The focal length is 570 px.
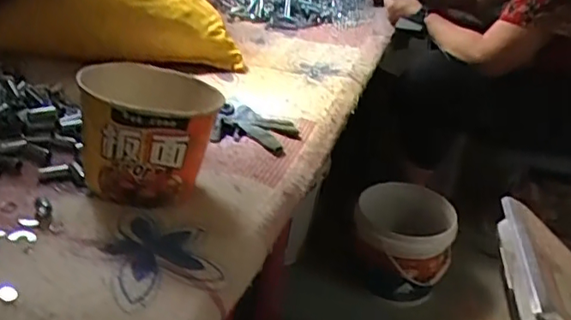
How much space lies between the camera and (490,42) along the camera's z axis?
114.0 cm

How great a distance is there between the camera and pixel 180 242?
1.673ft

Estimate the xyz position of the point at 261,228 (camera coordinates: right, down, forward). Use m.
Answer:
(-0.024, 0.069, 0.576)

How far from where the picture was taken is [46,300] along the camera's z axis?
0.404 m

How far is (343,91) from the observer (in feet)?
2.986

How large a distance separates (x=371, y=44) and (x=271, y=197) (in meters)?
0.636

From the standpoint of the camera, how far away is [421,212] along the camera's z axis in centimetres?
117.7

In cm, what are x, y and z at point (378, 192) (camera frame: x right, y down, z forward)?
(19.9, 7.1, 121.3)

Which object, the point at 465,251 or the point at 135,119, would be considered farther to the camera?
the point at 465,251

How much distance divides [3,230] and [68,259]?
0.263 feet

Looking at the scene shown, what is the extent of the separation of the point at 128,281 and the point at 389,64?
3.045 feet

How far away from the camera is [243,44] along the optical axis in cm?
110.7

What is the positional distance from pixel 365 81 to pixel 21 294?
2.356 feet

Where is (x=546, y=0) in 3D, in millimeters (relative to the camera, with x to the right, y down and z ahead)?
(461, -282, 1000)

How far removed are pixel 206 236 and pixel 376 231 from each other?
662 millimetres

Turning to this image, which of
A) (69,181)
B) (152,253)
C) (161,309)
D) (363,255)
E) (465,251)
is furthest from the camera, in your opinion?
(465,251)

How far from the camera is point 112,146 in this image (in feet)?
1.733

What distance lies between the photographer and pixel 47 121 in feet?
2.251

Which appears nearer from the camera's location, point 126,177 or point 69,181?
point 126,177

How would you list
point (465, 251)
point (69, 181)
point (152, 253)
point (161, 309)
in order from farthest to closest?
1. point (465, 251)
2. point (69, 181)
3. point (152, 253)
4. point (161, 309)

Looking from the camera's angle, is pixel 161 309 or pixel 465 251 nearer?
pixel 161 309

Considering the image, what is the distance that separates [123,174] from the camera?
1.770 ft

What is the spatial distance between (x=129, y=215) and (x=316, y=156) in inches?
11.58
